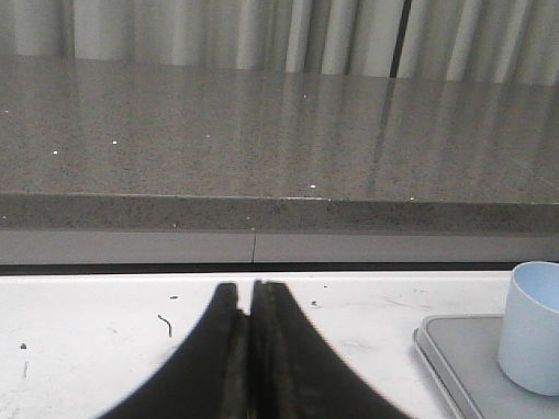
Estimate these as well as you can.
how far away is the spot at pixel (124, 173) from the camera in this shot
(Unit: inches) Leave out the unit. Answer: 23.4
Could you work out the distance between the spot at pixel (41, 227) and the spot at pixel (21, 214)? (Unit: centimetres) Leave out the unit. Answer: 2.3
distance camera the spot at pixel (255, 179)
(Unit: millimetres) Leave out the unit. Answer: 617
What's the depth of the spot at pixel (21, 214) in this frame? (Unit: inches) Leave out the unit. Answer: 21.1
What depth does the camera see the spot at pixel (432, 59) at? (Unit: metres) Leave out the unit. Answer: 1.243
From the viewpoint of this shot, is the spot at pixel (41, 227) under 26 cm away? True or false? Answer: False.
